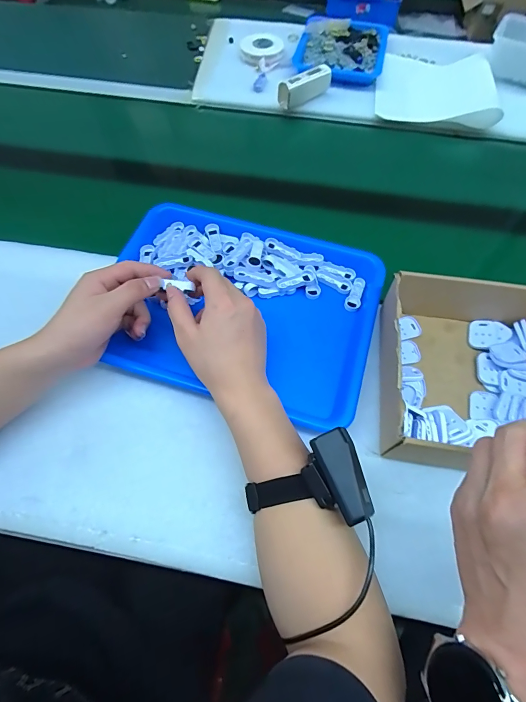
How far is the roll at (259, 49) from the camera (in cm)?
72.0
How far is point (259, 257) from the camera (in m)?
0.431
